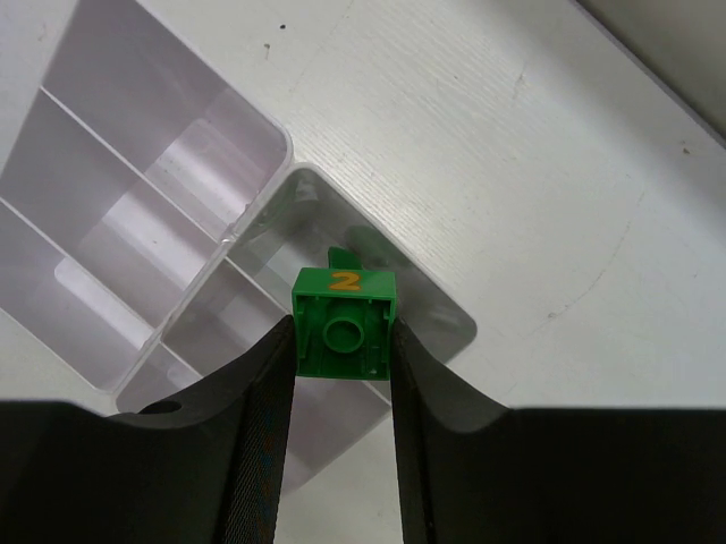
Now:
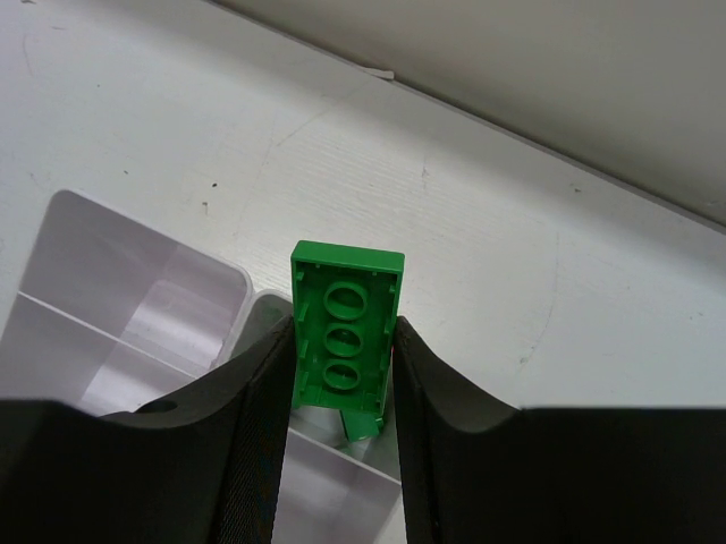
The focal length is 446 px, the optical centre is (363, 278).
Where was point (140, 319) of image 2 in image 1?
[172, 155]
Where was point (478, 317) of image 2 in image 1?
[521, 258]
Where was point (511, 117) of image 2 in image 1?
[646, 39]
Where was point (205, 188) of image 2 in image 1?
[272, 28]
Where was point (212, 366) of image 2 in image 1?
[235, 226]
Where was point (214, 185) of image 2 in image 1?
[283, 27]
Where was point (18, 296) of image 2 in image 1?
[40, 92]
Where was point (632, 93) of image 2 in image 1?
out of view
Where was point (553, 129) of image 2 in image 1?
[690, 68]
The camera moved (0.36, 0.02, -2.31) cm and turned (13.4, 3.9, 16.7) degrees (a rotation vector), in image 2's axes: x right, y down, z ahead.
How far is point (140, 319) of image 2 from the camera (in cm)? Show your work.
Match in image 1: (172, 155)
Lens distortion: small
With the camera's turn undone = (172, 155) rotated by (-13.4, -3.9, -16.7) degrees = (127, 323)
Shift in x = 127 − 140 = -13 px
Pixels from centre = 127 − 363 = -236 px
Depth = (focal length × move right − pixels from centre × move ahead) ÷ shift = (446 × 0.36 − (-236) × (-2.31)) ÷ (-13) = (160.56 − 545.16) ÷ (-13) = -384.6 ÷ (-13) = 29.6 cm
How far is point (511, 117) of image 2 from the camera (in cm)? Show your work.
Match in image 1: (646, 39)
Lens distortion: small
With the camera's turn undone = (646, 39) rotated by (-13.4, -3.9, -16.7) degrees = (525, 109)
Shift in x = 525 − 511 = 14 px
Pixels from centre = 525 − 363 = 162 px
Depth = (focal length × move right − pixels from centre × move ahead) ÷ shift = (446 × 0.36 − 162 × (-2.31)) ÷ 14 = (160.56 − (-374.22)) ÷ 14 = 534.78 ÷ 14 = 38.2 cm
